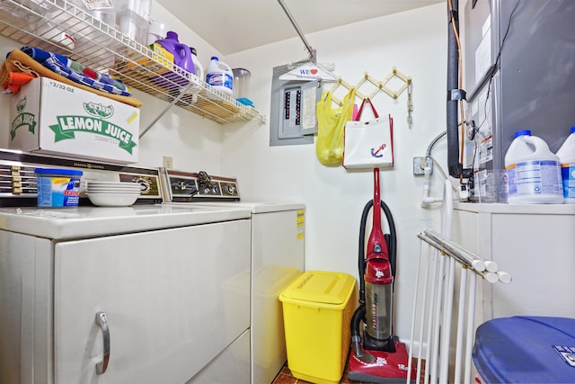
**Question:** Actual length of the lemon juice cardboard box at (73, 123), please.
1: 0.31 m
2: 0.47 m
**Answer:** 2

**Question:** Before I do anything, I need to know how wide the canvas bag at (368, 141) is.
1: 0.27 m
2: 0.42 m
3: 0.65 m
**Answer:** 1

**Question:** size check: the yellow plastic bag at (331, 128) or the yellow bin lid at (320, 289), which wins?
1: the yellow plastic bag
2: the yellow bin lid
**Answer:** 1

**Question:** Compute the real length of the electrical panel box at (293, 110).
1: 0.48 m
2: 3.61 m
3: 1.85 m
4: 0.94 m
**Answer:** 1

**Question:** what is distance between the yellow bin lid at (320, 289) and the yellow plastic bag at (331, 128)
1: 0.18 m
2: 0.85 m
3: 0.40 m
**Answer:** 2

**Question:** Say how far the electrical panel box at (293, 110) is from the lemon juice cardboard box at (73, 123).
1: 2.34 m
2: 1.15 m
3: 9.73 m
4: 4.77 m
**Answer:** 2

